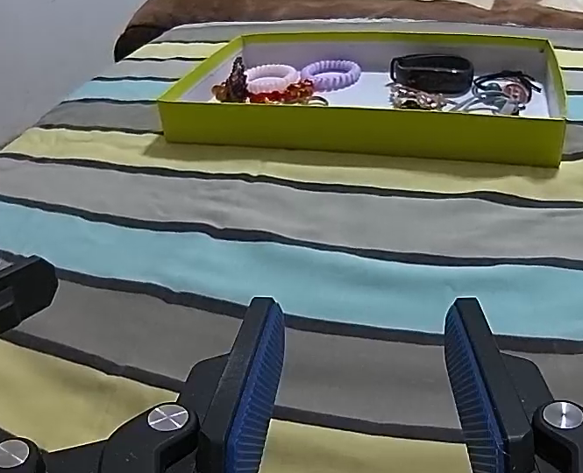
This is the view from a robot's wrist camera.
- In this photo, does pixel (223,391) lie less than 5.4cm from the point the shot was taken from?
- no
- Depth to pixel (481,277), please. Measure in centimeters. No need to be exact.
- roughly 24cm
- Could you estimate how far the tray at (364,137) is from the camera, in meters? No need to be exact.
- roughly 0.33m
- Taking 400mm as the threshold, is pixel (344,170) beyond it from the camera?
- no
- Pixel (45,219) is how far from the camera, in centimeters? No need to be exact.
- roughly 33cm
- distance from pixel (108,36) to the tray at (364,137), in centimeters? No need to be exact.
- roughly 155cm
